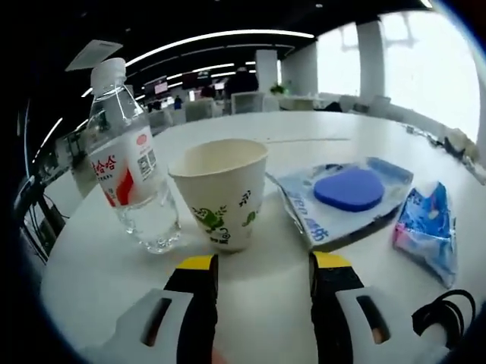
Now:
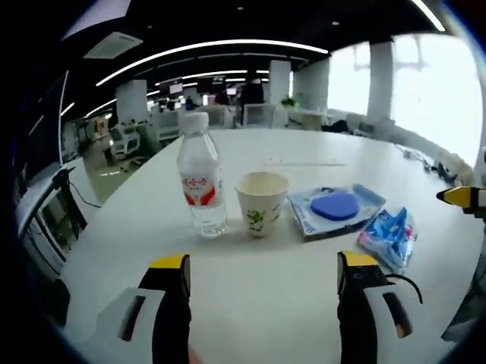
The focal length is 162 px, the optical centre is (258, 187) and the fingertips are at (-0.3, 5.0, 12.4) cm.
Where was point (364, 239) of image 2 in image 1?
[403, 237]
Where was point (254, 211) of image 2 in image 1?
[203, 209]
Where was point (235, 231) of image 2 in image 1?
[192, 242]
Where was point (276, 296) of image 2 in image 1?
out of view
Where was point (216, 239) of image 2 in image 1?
[167, 255]
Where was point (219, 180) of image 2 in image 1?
[140, 159]
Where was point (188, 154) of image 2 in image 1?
[93, 122]
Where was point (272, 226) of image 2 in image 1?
[249, 233]
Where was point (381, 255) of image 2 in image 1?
[429, 260]
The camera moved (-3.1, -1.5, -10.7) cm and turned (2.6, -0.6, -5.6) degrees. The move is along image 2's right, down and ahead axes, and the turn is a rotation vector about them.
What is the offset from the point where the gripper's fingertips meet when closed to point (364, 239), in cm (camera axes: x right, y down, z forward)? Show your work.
Same point in image 1: (403, 237)
Lens distortion: too large to triangulate
Depth by eye ≈ 20.5 cm
Right of the camera ≈ 16.6 cm
Down from the camera ≈ 8.2 cm
From the fingertips = (right, down, depth) - fingertips = (16.6, 8.2, 20.5) - (-0.3, 5.0, 12.4) = (16.9, 3.2, 8.1) cm
Would the fingertips close on that exact spot? no
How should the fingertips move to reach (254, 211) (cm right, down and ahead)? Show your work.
Same point in image 1: (203, 209)
Lens distortion: small
Without the rotation = (203, 209) rotated by (-2.6, 0.6, 5.6) degrees = (202, 211)
Disparity in x = 202 - 254 = -52 px
Pixels from centre = 202 - 258 = -56 px
Depth = (focal length * move right - pixels from centre * move ahead) / disparity = (162 * (-3.1) - (-56) * (-10.7)) / (-52) = (-502.2 - 599.2) / (-52) = -1101.4 / (-52) = 21.2 cm
Right of the camera = (x - centre x) * depth / focal length = (254 - 258) * 21.2 / 162 = -0.5 cm
Down from the camera = (y - centre y) * depth / focal length = (211 - 187) * 21.2 / 162 = 3.1 cm
From the fingertips = (right, down, depth) - fingertips = (-0.5, 3.1, 21.2) - (-0.3, 5.0, 12.4) = (-0.2, -1.9, 8.8) cm
Would the fingertips close on that exact spot? no
